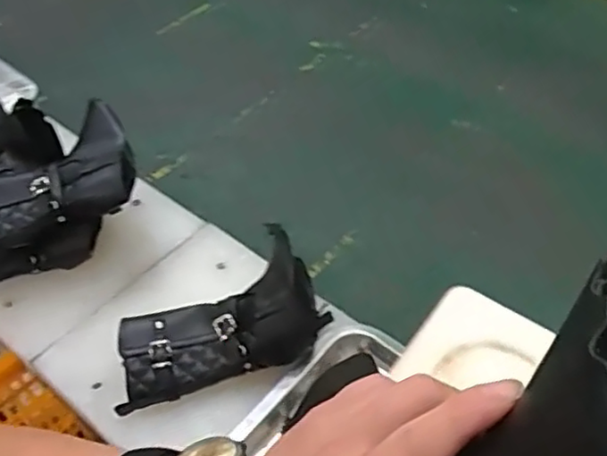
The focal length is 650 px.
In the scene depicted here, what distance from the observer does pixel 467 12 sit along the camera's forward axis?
45.44 inches

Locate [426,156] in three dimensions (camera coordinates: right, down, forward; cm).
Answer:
(17.8, -10.3, 94.1)

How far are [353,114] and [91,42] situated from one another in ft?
1.841

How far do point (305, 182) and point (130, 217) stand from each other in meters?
0.267

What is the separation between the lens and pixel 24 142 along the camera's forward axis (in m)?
0.759

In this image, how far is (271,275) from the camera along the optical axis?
634 mm

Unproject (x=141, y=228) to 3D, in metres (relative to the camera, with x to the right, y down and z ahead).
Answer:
(-0.191, 0.001, 0.768)

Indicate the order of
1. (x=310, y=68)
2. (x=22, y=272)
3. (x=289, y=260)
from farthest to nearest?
(x=310, y=68)
(x=22, y=272)
(x=289, y=260)

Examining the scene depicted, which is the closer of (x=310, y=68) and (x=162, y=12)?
(x=310, y=68)

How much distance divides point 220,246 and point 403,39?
57.2 centimetres

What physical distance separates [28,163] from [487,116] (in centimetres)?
61.4

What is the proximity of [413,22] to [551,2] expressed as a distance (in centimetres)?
23.1

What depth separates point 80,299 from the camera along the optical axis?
2.322 ft

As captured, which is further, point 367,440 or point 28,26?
point 28,26

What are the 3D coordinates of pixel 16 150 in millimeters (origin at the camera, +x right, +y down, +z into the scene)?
(-333, -90, 755)

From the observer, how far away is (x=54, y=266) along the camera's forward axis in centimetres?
70.1

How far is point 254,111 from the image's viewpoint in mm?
961

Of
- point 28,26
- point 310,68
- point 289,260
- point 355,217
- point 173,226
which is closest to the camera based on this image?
point 289,260

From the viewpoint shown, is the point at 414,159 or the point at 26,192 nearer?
the point at 26,192

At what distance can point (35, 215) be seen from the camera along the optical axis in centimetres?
65.1

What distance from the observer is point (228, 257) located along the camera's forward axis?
728 millimetres

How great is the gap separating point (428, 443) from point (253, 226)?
2.313 feet

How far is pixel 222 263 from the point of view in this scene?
0.721m
